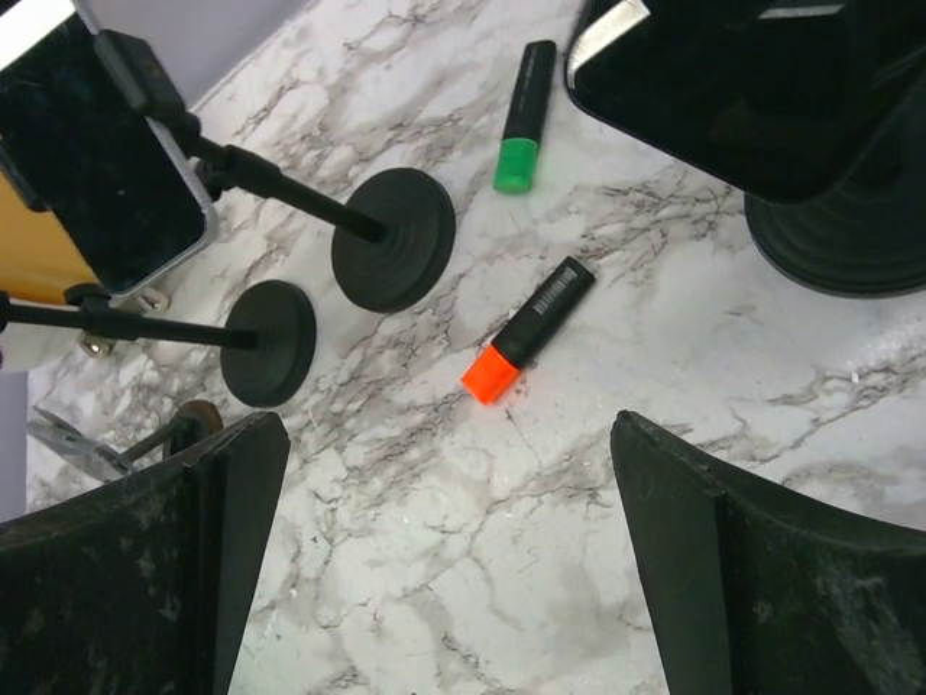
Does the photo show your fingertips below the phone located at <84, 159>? Yes.
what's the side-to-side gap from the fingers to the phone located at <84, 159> 16.3 cm left.
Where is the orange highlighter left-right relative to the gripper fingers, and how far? 5.2 cm right.
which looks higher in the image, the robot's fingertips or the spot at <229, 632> The robot's fingertips.
